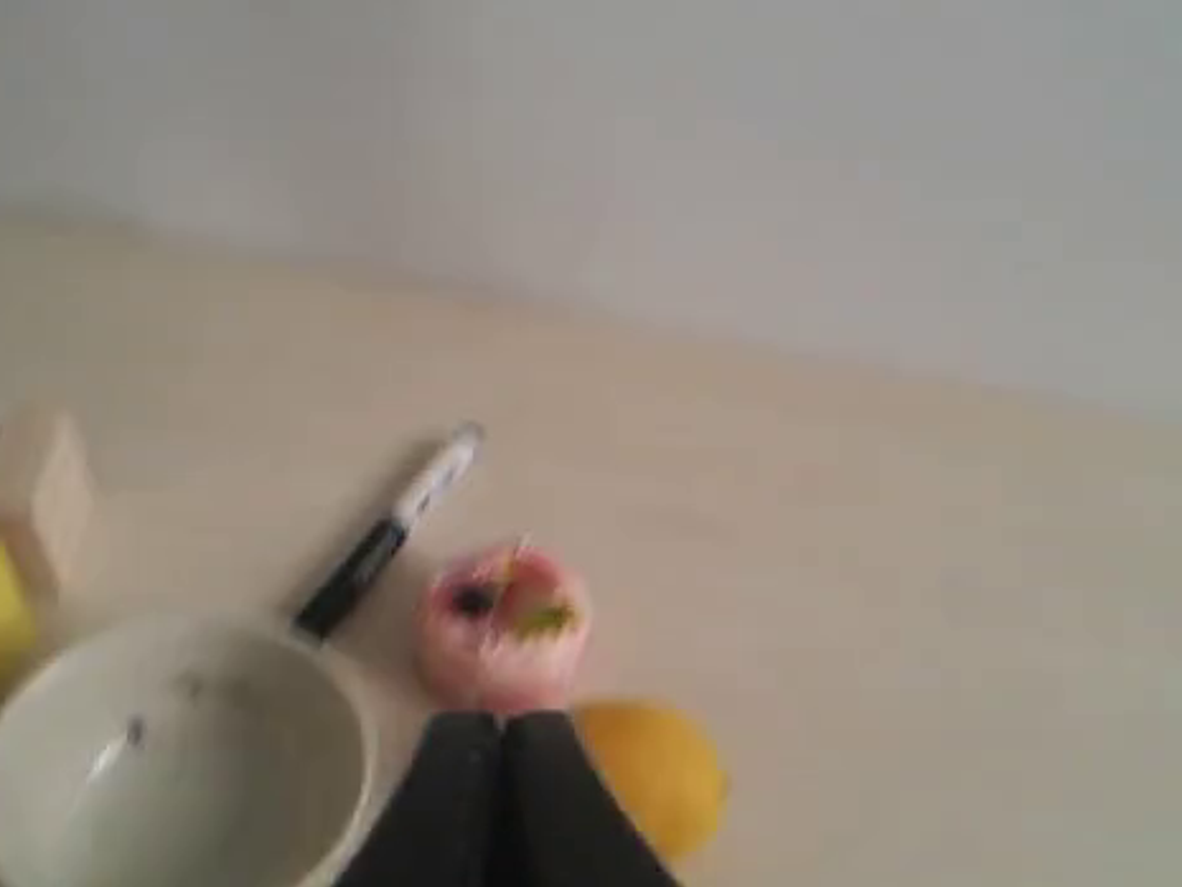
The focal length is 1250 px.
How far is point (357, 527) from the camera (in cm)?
55.6
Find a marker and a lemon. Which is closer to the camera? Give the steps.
Marker: pixel (354, 575), depth ≈ 51.9 cm
Lemon: pixel (654, 758), depth ≈ 41.3 cm
Depths: 41.3 < 51.9
Closer: lemon
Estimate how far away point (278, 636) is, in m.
0.44
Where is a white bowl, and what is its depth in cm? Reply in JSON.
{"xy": [179, 766], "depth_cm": 45.3}
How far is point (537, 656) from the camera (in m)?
0.46
